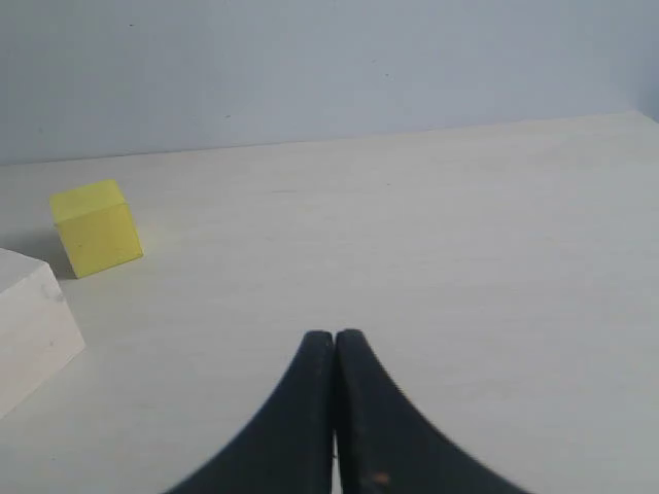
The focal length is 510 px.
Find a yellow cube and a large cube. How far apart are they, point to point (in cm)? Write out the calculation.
Yellow cube: pixel (97, 227), depth ~ 45.3 cm
Large cube: pixel (31, 323), depth ~ 34.6 cm
Difference across the image ~ 6.5 cm
Depth difference = 45.3 - 34.6 = 10.7 cm
Distance = sqrt(difference across the image**2 + depth difference**2) = sqrt(6.5**2 + 10.7**2) = 12.5 cm
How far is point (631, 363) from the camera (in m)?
0.34
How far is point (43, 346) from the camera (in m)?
0.36
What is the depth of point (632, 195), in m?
0.52
